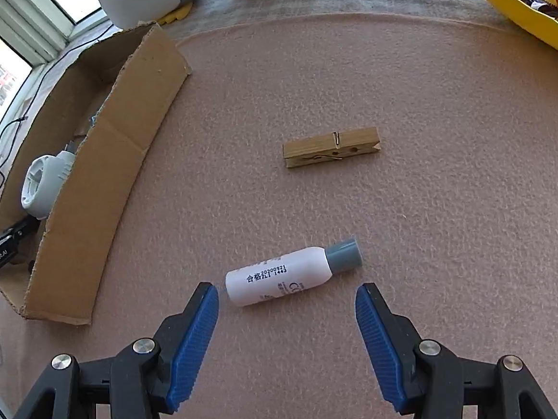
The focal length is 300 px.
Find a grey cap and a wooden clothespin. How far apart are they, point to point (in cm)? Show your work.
Grey cap: at (344, 256), depth ≈ 14.3 cm
Wooden clothespin: at (331, 153), depth ≈ 17.4 cm
Offset across the image ≈ 5.7 cm
Depth offset = 17.4 - 14.3 = 3.1 cm
Straight-line distance = √(offset across the image² + depth offset²) = √(5.7² + 3.1²) = 6.5 cm
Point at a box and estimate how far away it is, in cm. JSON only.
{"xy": [107, 176], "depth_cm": 19.0}
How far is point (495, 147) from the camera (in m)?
0.15
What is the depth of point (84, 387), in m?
0.06
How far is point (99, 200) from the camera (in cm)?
18.7
